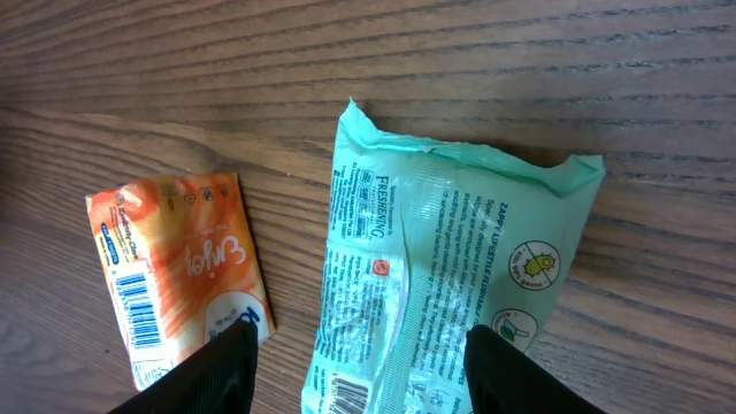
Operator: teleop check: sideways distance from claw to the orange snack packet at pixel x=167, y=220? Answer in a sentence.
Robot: With respect to the gripper tips, the lateral displacement of the orange snack packet at pixel x=167, y=220 is 7 cm to the left.
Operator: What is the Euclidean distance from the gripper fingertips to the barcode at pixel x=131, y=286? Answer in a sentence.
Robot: The distance from the fingertips to the barcode at pixel x=131, y=286 is 8 cm.
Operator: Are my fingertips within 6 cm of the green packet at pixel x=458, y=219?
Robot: yes
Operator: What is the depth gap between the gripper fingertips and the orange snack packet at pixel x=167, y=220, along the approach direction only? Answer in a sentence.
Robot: Projected onto the approach axis, the distance from the fingertips to the orange snack packet at pixel x=167, y=220 comes to 4 cm.
